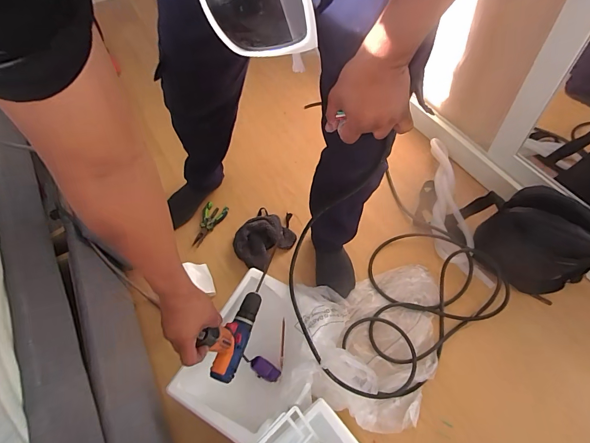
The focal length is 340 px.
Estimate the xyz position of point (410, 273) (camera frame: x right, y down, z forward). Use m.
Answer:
(0.303, 0.136, 0.874)

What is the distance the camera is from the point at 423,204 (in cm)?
101.1

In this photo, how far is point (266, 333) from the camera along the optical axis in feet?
3.01

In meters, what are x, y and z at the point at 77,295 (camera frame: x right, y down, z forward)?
(-0.471, 0.162, 0.753)

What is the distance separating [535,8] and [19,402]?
1151 millimetres

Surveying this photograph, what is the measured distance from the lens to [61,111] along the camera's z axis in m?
0.27

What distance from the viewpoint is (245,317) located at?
0.77m

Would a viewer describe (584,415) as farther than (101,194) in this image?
Yes

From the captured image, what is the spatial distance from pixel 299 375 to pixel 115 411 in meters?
0.35

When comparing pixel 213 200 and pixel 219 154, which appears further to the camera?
pixel 213 200

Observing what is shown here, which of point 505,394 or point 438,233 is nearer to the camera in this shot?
point 505,394

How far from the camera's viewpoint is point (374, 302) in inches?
34.63

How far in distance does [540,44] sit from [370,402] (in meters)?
0.84

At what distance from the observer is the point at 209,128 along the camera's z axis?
2.731ft

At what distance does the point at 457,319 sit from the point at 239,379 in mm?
549

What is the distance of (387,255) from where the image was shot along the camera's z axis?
3.114 feet

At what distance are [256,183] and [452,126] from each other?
0.64 meters

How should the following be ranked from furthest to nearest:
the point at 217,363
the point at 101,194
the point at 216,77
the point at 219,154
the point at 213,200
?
the point at 213,200 > the point at 219,154 > the point at 217,363 > the point at 216,77 > the point at 101,194

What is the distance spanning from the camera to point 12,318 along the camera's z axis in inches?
22.19

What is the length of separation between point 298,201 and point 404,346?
20.89 inches

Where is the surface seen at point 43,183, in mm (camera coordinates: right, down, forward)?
(-692, -103, 976)

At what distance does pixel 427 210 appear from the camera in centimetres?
99.6

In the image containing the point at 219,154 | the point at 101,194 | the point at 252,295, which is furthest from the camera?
the point at 219,154
